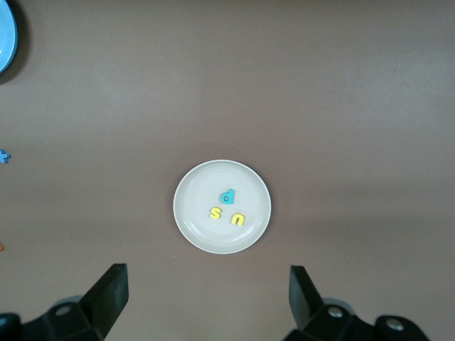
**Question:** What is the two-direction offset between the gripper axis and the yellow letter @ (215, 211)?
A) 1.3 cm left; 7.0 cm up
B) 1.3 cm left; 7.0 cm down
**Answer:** B)

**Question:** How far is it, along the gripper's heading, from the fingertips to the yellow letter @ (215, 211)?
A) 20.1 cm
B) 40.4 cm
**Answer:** B)

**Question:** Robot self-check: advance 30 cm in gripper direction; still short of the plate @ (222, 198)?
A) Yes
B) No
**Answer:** A)

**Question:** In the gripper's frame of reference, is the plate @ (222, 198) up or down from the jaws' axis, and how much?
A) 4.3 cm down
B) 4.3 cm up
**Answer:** A)

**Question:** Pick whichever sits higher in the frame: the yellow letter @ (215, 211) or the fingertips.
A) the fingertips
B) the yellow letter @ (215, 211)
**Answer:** B)

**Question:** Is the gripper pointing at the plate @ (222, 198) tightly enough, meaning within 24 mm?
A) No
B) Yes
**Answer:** A)

